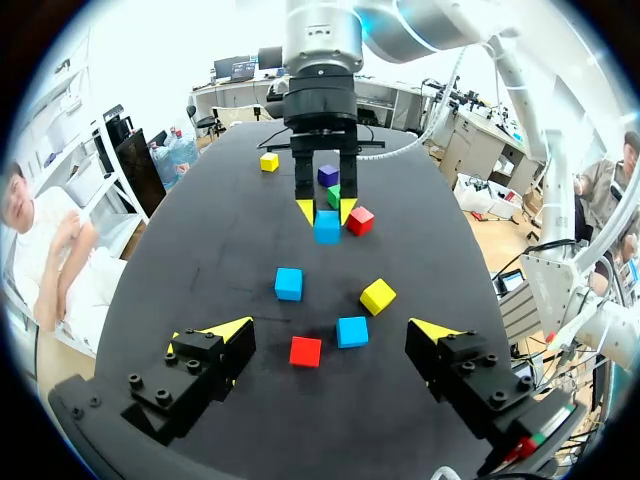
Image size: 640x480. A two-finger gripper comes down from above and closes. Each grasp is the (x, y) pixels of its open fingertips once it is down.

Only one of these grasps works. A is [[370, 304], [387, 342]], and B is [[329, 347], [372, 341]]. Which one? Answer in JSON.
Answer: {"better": "B", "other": "misses"}

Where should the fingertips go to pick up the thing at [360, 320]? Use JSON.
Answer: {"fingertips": [[327, 336], [371, 333]]}

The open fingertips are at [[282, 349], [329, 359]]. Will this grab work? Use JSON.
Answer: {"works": true}

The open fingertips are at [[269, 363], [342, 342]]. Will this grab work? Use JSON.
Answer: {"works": false, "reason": "blocked"}

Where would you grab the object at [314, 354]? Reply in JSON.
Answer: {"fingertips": [[283, 351], [328, 356]]}

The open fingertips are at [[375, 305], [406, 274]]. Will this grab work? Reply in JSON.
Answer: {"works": false, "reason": "finger_hits_object"}

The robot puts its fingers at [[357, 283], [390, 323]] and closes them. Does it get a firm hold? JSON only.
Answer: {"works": true}

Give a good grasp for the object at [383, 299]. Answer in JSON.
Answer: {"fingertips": [[362, 282], [390, 318]]}

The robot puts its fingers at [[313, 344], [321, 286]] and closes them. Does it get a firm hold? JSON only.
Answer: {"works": false, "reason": "misses"}

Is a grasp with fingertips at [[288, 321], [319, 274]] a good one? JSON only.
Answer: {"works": false, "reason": "slips"}

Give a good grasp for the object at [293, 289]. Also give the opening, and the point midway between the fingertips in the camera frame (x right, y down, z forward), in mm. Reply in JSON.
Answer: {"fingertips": [[271, 287], [309, 289]], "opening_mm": 51, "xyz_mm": [-51, 57, 266]}

